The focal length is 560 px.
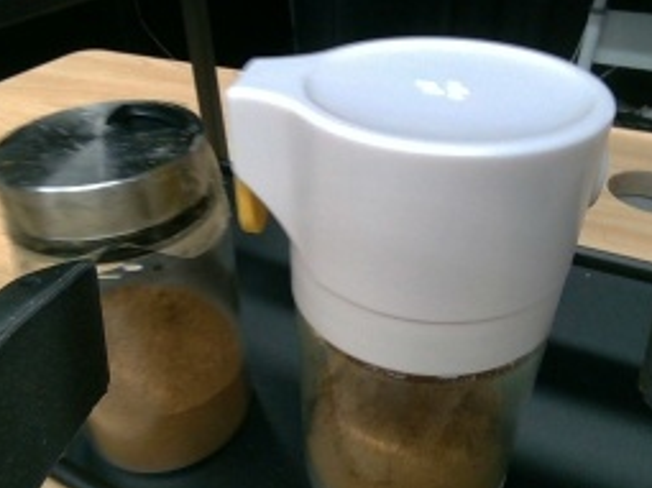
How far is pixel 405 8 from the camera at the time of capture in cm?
201.7

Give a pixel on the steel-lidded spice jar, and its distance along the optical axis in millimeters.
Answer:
(121, 292), 131 millimeters

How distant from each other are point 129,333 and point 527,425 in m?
0.12

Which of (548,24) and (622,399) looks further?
(548,24)

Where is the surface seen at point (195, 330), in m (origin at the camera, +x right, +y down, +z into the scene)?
(-0.034, 0.023, 0.146)

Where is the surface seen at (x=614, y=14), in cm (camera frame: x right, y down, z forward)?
(84.4, -67.3, 161.7)

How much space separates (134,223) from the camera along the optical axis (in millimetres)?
124

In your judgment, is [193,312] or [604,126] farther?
[193,312]

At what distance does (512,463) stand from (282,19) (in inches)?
58.21

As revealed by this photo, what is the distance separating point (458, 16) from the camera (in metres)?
2.05

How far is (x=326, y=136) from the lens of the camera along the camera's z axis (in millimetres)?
85

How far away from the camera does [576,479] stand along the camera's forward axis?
157 millimetres

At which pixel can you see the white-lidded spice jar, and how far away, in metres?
(420, 279), 0.092 metres

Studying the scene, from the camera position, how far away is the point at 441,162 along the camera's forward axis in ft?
0.26

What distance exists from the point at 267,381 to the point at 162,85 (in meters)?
0.36

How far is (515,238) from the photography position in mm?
89

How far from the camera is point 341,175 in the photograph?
86 millimetres

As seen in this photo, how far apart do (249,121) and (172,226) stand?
0.04 m

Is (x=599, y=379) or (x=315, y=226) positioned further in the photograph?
(x=599, y=379)
